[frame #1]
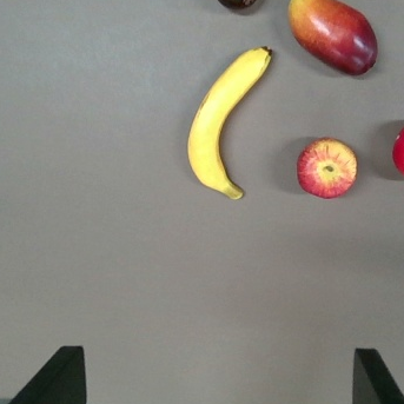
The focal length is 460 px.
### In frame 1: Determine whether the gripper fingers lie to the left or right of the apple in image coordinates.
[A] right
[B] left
[B] left

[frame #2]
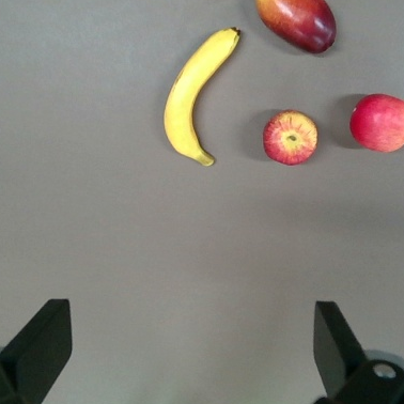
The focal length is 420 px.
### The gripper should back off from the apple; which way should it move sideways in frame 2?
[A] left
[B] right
[A] left

